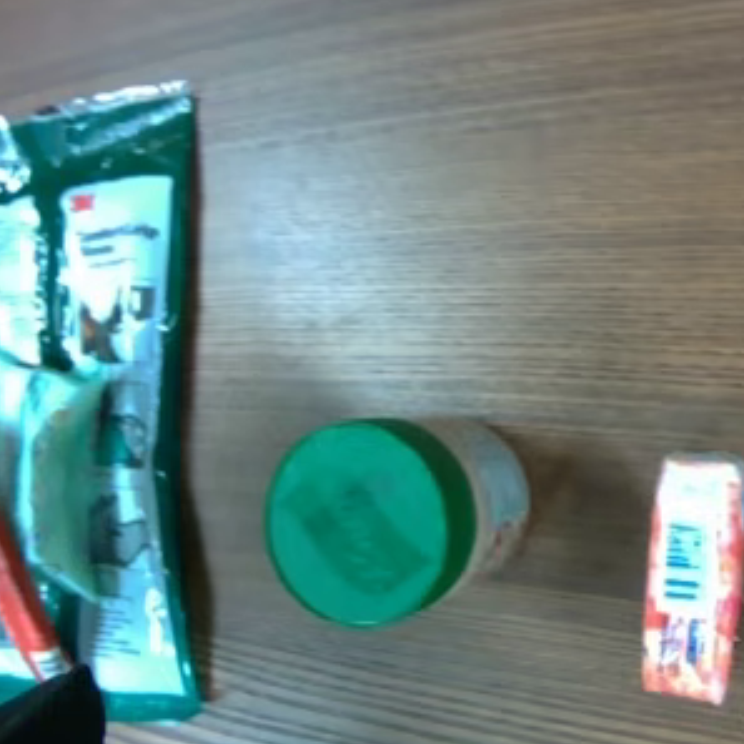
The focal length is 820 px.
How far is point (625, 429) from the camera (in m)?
0.307
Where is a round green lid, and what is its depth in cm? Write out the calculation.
Pixel: (369, 497)
Endpoints: (266, 523), (474, 523)
Span in the image = 474 - 266 = 208 px
Real span ≈ 6.8 cm
Depth = focal length * real span / span in the image = 820 * 6.8 / 208 = 26.8 cm
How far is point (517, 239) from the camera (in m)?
0.321
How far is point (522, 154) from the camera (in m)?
0.319
